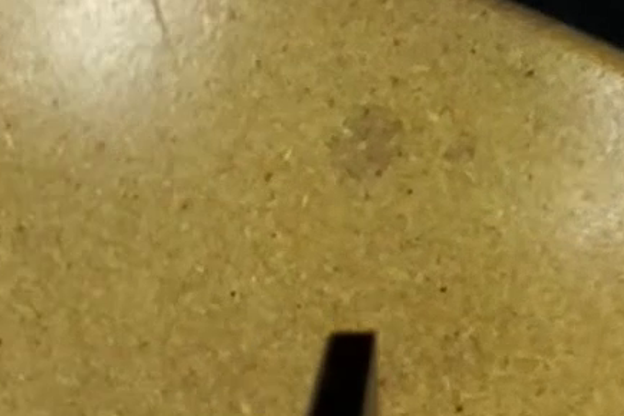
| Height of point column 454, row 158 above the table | 0.0 cm |
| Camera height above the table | 27.3 cm |
